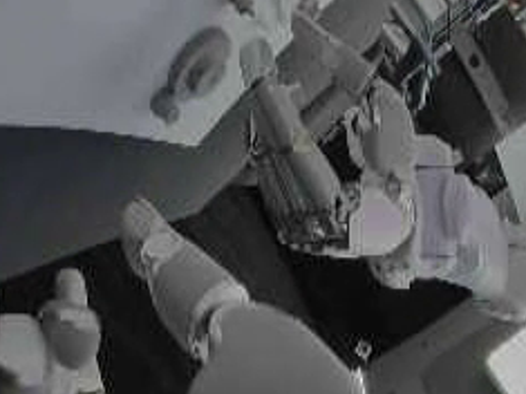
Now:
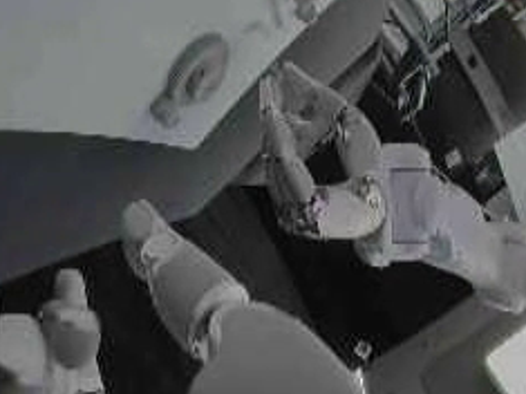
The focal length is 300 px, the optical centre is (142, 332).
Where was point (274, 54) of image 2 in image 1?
[276, 51]
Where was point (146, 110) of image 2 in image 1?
[146, 106]
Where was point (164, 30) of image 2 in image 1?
[165, 24]
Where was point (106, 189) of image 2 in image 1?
[106, 187]
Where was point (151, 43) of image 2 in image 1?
[151, 38]
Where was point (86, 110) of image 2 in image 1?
[85, 106]
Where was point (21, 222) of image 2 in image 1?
[19, 220]
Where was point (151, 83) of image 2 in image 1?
[151, 78]
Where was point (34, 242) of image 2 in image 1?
[33, 241]
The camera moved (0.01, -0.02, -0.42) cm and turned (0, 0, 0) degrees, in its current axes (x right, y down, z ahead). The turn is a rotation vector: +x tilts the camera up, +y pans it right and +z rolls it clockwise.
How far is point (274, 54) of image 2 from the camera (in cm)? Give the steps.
Same point in image 1: (276, 51)
Lens distortion: too large to triangulate
Depth ~ 27.6 cm
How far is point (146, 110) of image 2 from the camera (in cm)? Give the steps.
Same point in image 1: (146, 106)
Lens distortion: too large to triangulate
Depth ~ 24.2 cm
